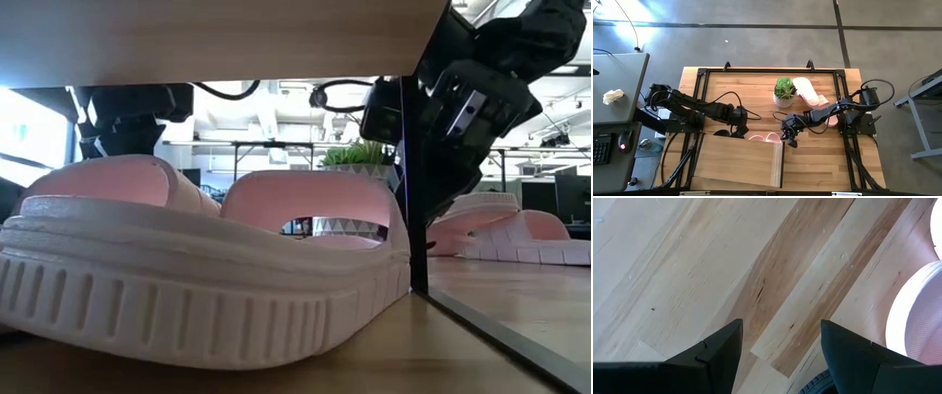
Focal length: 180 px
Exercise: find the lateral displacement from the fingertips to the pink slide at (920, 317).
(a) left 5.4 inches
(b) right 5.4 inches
(b)

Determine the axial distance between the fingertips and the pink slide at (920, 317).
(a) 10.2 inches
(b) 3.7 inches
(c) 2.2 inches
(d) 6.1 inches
(c)

